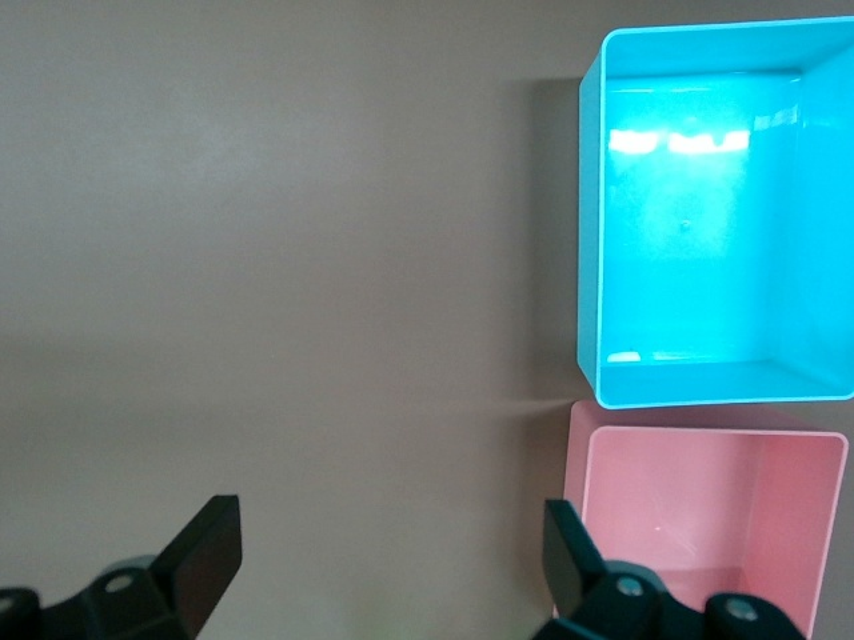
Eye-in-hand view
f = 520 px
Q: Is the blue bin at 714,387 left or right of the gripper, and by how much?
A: 29.2 cm right
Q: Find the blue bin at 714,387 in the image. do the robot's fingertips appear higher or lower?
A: lower
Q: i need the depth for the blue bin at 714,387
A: 50.2 cm
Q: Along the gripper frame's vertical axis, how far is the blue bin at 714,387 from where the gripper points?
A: 4.3 cm down
